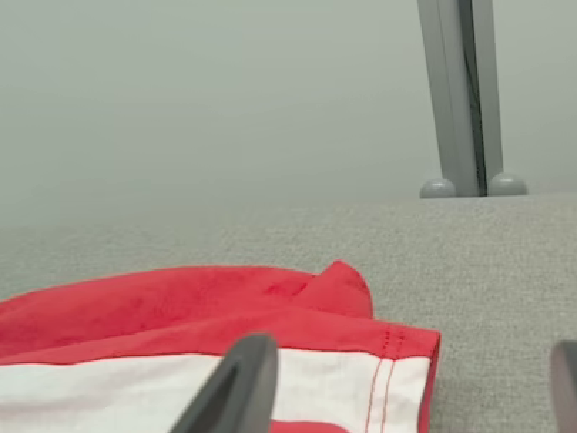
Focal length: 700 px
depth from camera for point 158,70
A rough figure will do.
78 cm, roughly.
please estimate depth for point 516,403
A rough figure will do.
Roughly 24 cm.
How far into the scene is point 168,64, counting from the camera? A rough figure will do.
77 cm.
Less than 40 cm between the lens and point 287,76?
No
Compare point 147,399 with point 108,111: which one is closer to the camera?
Point 147,399.
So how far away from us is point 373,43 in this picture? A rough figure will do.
It's roughly 69 cm from the lens.
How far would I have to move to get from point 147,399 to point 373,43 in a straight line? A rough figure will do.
52 cm
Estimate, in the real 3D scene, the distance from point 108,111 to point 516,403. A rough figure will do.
I'd say 67 cm.
